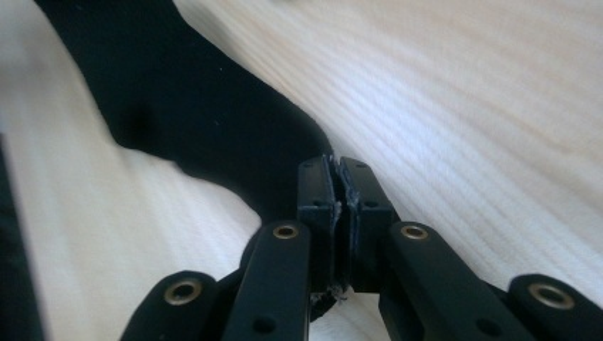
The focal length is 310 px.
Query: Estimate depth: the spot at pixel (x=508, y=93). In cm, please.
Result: I'd say 15.5 centimetres.
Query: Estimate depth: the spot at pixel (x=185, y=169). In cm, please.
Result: I'd say 18.0 centimetres.
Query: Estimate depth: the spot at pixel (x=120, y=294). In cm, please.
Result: I'd say 16.1 centimetres.
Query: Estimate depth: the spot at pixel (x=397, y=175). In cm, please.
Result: I'd say 15.2 centimetres.
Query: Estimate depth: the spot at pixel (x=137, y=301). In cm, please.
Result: I'd say 15.7 centimetres.
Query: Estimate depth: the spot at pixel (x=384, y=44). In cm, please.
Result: I'd say 18.7 centimetres.
